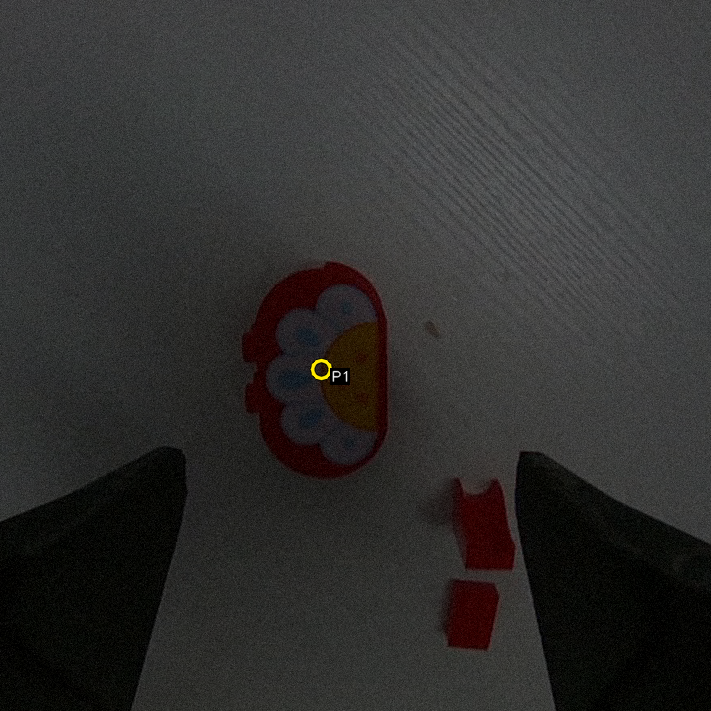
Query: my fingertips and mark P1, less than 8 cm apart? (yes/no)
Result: Yes.
